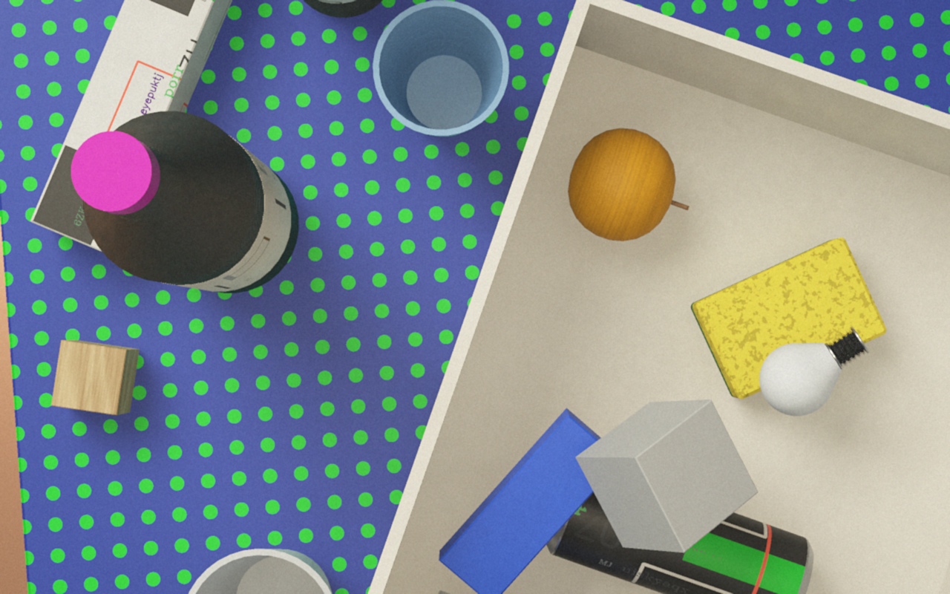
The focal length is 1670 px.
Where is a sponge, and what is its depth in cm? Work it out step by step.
Position in the image: (786, 312)
Edge pixels: (712, 353), (864, 283)
Size in pixels = sqrt((864 - 712)**2 + (353 - 283)**2) = 167 px
Physical size ~ 8.9 cm
Distance from the camera = focal length * physical size / size in pixels = 1670 * 8.9 / 167 = 89.0 cm
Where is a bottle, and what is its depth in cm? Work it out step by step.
Position in the image: (185, 204)
Edge pixels: (170, 284), (199, 116)
Size in pixels = sqrt((199 - 170)**2 + (284 - 116)**2) = 170 px
Physical size ~ 7.4 cm
Distance from the camera = focal length * physical size / size in pixels = 1670 * 7.4 / 170 = 72.7 cm
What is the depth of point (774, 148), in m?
0.922
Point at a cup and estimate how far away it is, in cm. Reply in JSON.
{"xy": [441, 67], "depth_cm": 92.2}
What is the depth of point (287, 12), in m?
0.927
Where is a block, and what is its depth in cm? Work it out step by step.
Position in the image: (667, 475)
Edge pixels: (603, 510), (732, 442)
Size in pixels = sqrt((732 - 603)**2 + (510 - 442)**2) = 146 px
Physical size ~ 7.3 cm
Distance from the camera = focal length * physical size / size in pixels = 1670 * 7.3 / 146 = 83.5 cm
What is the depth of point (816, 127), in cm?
91.5
